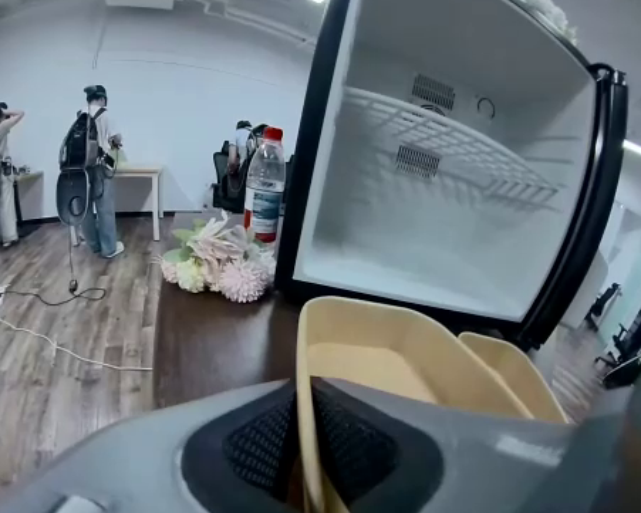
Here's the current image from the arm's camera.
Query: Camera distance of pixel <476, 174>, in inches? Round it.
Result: 16
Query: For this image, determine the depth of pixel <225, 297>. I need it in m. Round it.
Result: 0.26
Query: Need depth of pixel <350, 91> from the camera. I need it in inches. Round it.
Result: 8
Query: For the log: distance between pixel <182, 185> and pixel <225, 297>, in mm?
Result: 3077
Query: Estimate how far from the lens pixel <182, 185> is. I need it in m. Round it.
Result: 2.56
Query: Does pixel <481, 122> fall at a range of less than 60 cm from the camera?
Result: yes
